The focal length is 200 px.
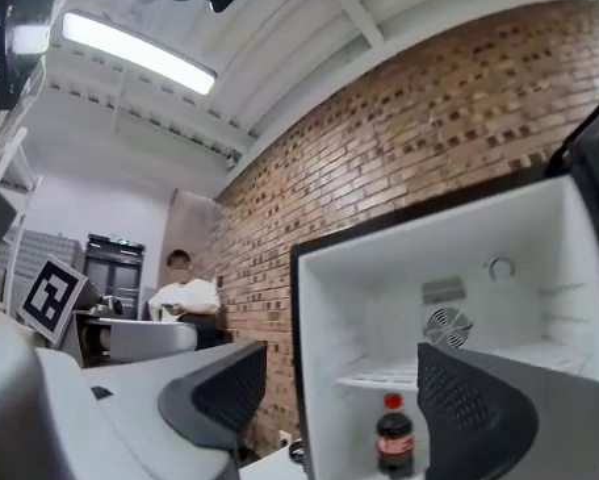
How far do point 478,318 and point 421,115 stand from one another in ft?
2.948

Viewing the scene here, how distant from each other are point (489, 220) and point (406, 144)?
0.743 m

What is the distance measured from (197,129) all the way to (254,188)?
36.82 inches

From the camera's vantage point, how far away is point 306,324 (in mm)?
295

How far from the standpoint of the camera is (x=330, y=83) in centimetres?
131.0

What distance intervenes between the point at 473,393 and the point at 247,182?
2.007 meters

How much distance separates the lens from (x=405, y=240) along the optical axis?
0.783 ft

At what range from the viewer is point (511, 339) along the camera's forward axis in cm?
20.3

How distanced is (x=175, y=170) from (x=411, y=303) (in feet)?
8.356

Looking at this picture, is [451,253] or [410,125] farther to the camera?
[410,125]

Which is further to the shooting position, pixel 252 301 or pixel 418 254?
pixel 252 301

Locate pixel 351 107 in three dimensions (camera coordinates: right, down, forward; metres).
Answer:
(0.293, -0.838, 1.078)

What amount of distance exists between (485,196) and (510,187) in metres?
0.031

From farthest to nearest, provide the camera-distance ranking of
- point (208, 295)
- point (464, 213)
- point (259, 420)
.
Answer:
point (208, 295) > point (259, 420) > point (464, 213)

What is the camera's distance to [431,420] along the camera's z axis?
55 millimetres

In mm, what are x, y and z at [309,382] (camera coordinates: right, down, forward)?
(7, 215, 264)

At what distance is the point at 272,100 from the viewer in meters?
1.788

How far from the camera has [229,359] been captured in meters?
0.068

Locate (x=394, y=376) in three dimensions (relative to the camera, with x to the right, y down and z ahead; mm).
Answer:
(135, 209, 239)

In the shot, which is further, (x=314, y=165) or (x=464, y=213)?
(x=314, y=165)

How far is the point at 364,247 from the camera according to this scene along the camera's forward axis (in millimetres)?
271

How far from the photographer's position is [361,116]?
0.991 meters

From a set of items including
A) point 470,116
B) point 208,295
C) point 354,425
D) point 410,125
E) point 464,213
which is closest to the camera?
point 464,213
